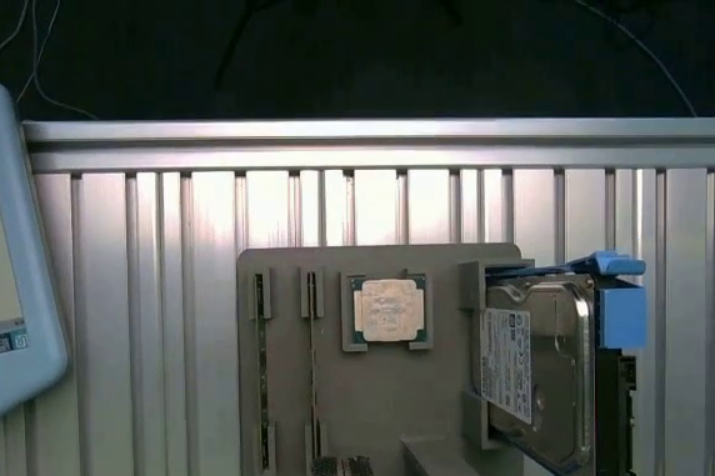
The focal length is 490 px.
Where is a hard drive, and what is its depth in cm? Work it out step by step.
Pixel: (558, 390)
Opposite edges: (556, 274), (558, 475)
Span in pixels = √((558 - 556)² + (475 - 274)²) = 201 px
Actual span ≈ 10.0 cm
Distance = focal length × actual span / span in pixels = 490 × 10.0 / 201 = 24.4 cm
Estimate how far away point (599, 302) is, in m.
0.212
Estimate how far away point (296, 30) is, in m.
1.148
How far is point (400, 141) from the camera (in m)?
0.365
